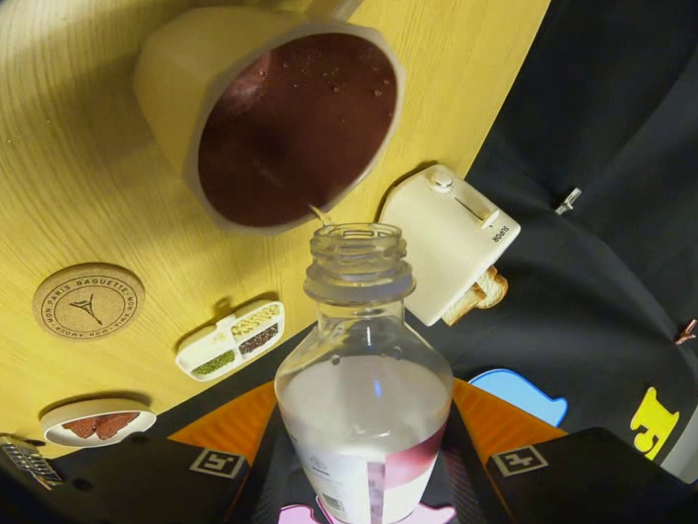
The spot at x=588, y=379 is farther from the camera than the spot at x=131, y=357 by 36.3 cm.
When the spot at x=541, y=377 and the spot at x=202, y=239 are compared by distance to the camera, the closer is the spot at x=202, y=239.
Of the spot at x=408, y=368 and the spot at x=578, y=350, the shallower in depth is the spot at x=408, y=368.
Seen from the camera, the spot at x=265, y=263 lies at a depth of 32.8 cm.
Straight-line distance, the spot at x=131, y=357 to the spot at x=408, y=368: 30.7 cm.
